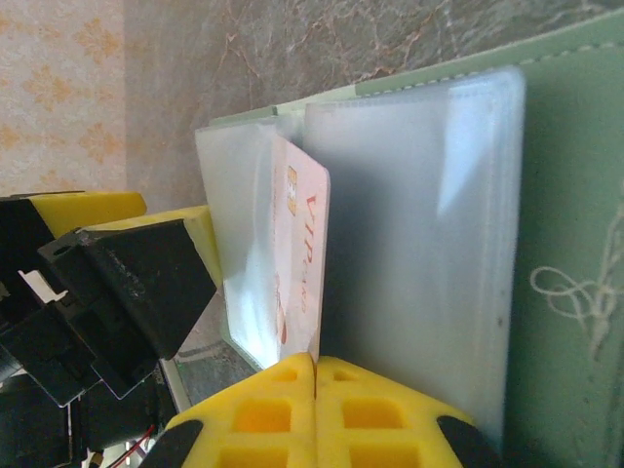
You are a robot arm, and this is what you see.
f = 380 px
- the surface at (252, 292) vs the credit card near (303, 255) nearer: the credit card near (303, 255)
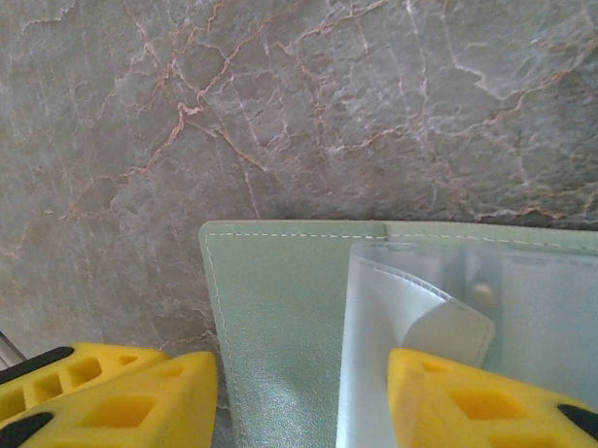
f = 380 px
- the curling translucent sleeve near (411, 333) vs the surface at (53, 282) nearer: the curling translucent sleeve near (411, 333)
